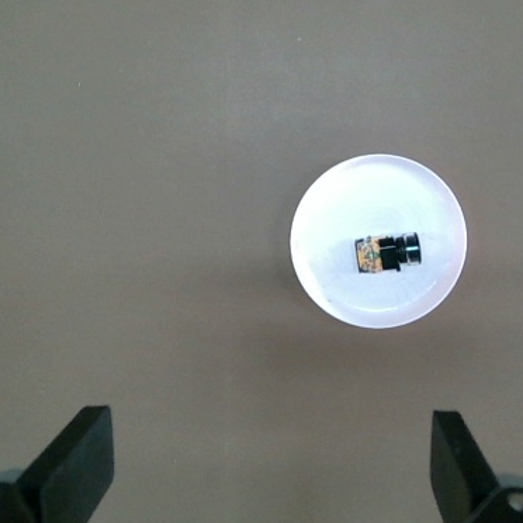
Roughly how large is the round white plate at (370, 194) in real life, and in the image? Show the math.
Real span ≈ 18.3 cm
Opposite edges: (291, 241), (466, 241)
Span in pixels = 466 - 291 = 175 px
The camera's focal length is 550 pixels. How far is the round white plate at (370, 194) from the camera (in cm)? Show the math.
Depth = focal length × real span / span in pixels = 550 × 18.3 / 175 = 57.5 cm
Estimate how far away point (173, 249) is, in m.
0.598
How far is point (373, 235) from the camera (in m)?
0.584
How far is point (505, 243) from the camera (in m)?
0.586
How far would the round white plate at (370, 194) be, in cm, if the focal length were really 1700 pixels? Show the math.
Depth = focal length × real span / span in pixels = 1700 × 18.3 / 175 = 177.8 cm
